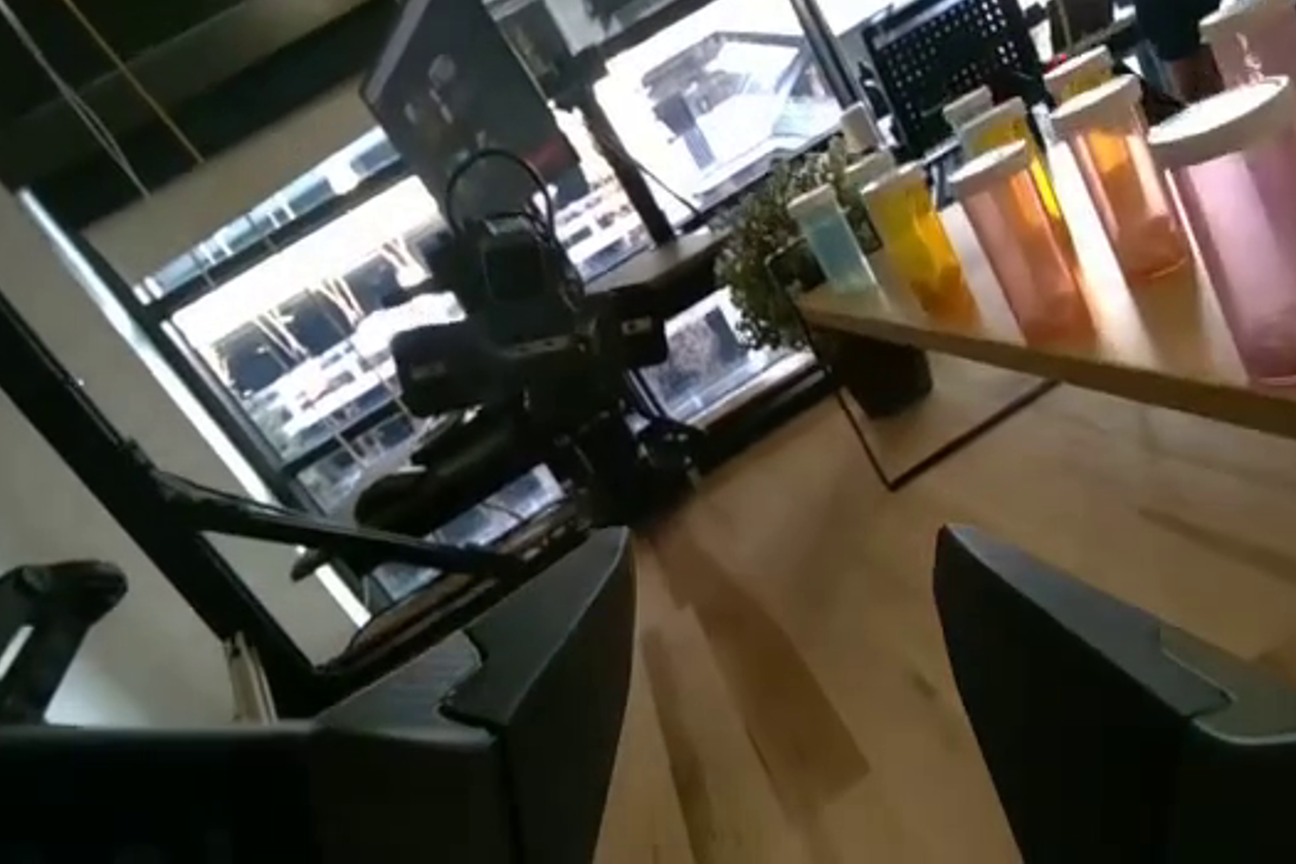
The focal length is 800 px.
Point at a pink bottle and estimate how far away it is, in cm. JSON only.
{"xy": [1225, 146], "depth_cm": 17.1}
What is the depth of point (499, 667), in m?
0.067
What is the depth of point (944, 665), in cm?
37.4
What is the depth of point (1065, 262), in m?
0.264
